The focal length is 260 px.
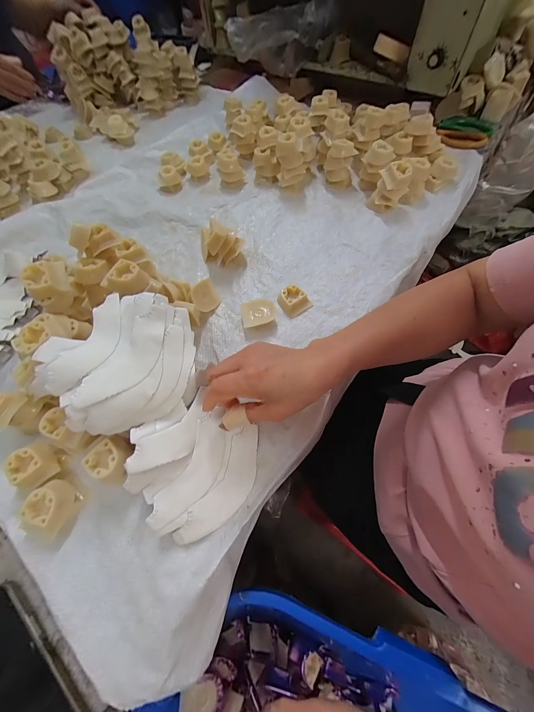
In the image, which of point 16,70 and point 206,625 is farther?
point 16,70

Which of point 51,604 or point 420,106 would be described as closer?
point 51,604

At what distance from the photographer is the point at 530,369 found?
7.64 inches

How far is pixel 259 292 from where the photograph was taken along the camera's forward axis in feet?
1.251

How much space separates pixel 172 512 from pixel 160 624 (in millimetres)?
83

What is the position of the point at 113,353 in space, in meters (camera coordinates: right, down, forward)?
(-0.147, -0.003, 0.248)

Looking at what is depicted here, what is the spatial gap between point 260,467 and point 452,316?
248 mm

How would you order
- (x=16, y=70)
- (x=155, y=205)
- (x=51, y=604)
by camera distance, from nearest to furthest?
(x=51, y=604) < (x=155, y=205) < (x=16, y=70)

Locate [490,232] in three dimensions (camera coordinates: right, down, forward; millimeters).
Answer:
(813, -449, 943)

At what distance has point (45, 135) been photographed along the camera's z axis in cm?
62.5

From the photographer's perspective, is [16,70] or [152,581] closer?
[152,581]

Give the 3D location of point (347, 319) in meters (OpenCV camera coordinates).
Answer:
(0.108, -0.049, 0.351)

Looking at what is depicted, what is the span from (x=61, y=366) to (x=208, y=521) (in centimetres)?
19.9

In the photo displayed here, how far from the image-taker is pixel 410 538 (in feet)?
0.952

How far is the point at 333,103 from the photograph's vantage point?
0.534 m

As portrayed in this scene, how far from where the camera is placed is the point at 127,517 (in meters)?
0.260

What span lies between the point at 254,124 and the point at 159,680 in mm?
792

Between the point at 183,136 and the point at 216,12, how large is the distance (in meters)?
0.432

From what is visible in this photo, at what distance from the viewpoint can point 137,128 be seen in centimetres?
64.1

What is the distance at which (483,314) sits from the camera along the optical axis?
275 mm

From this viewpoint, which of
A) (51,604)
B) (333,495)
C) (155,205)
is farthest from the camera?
(155,205)

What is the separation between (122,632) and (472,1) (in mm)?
1035

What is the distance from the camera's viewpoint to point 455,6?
1.605ft
